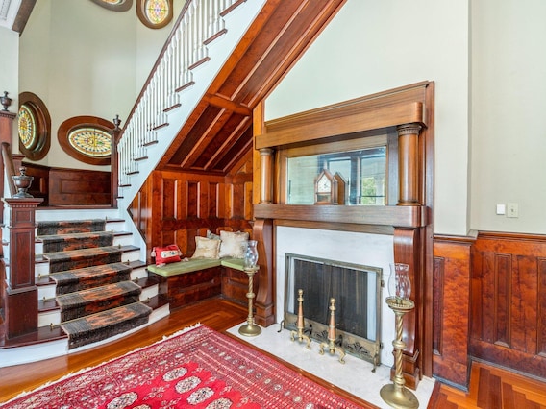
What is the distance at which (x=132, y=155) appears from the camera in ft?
12.2

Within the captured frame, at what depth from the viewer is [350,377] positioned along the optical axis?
1998 mm

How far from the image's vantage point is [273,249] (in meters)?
2.89

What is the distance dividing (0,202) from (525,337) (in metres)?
5.25

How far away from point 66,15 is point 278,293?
19.9ft

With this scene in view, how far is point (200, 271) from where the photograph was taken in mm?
3464

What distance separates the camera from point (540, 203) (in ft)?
6.71

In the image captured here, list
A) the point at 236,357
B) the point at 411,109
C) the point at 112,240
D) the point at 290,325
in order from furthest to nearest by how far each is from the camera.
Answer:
the point at 112,240 → the point at 290,325 → the point at 236,357 → the point at 411,109

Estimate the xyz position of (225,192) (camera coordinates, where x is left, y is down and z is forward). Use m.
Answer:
(0.73, -0.18, 4.07)

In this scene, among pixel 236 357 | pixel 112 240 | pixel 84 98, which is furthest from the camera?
pixel 84 98

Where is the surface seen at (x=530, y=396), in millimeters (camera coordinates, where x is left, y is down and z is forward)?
(-1717, 1291, 1858)

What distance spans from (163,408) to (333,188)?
2032 mm

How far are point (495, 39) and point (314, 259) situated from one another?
7.57 ft

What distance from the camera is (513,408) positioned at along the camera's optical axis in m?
1.75

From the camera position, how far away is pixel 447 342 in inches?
78.0

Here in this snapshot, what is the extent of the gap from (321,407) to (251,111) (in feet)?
9.18

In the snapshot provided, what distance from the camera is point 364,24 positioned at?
7.45 feet

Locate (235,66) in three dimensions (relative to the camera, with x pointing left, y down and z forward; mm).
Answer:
(353, -1296, 2507)

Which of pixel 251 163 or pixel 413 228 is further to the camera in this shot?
pixel 251 163

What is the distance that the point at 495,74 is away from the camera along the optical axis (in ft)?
7.14

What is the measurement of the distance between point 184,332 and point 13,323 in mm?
1394

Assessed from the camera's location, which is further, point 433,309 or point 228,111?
point 228,111

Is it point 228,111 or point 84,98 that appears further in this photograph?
point 84,98
